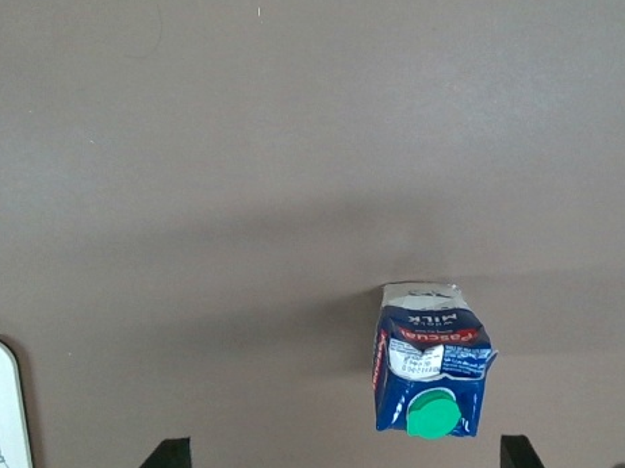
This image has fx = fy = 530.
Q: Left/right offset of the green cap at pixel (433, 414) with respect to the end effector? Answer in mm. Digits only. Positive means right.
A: +45
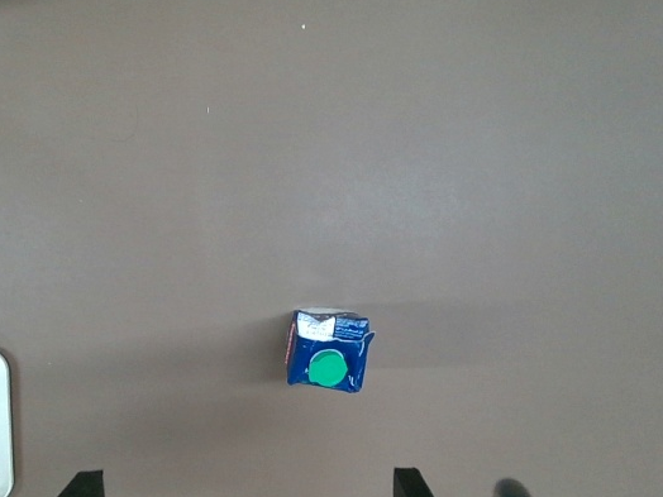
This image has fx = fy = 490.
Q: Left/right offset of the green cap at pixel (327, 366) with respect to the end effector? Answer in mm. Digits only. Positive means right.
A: +54
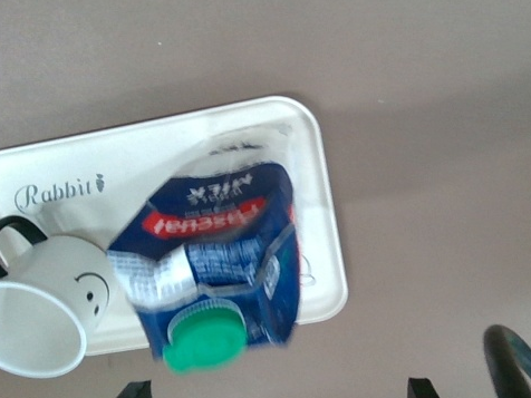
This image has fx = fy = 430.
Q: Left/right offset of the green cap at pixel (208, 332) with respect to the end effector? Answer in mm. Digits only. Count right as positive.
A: -31
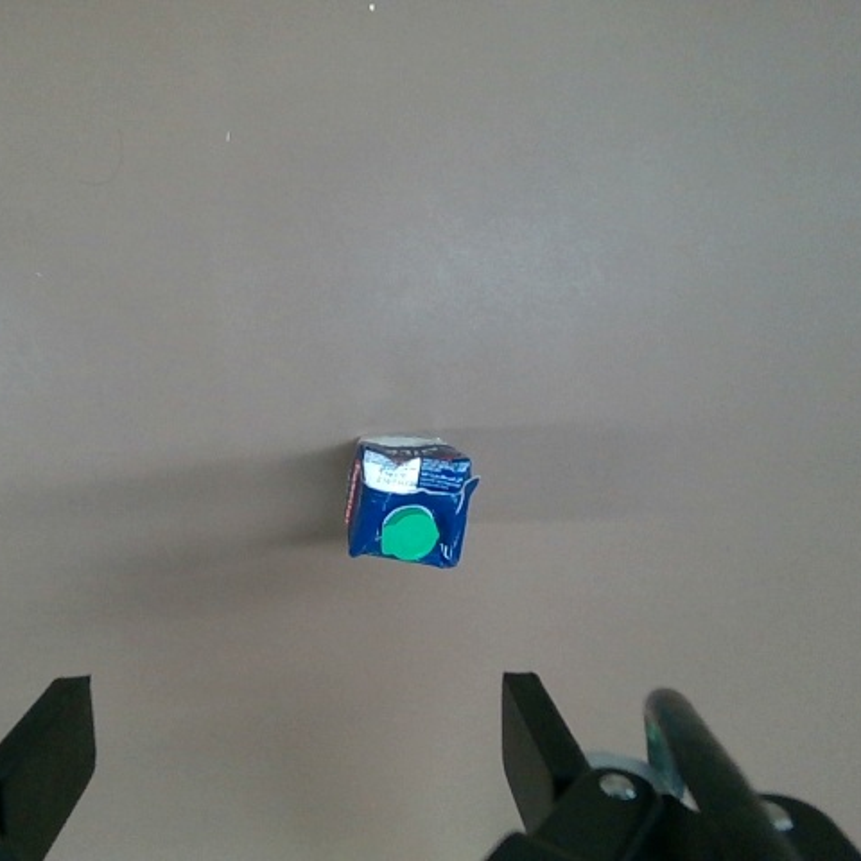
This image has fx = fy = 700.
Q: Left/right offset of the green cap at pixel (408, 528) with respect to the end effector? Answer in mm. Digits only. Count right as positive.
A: +51
